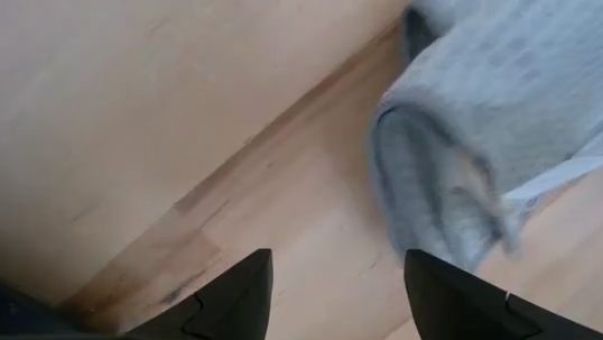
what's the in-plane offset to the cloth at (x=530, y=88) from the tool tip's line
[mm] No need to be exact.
right 83 mm, up 50 mm
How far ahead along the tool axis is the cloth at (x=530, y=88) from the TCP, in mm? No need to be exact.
~61 mm
